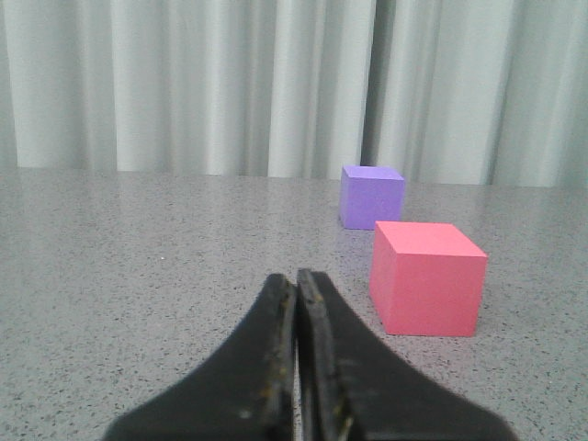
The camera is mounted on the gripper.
Query: Which object has the greater depth, pixel (65, 268) or pixel (332, 296)?
A. pixel (65, 268) B. pixel (332, 296)
Result: A
Query: What is the depth value of pixel (397, 373)?
A. 71 millimetres B. 594 millimetres C. 144 millimetres D. 292 millimetres
Result: A
Query: Range to pixel (272, 176)?
A. 722 millimetres B. 1439 millimetres
Result: A
Query: Which would the camera see as farther away: pixel (164, 15) or pixel (541, 322)?
A. pixel (541, 322) B. pixel (164, 15)
Result: B
Query: For this image, determine the depth of pixel (357, 269).
A. 673 millimetres B. 403 millimetres
Result: B
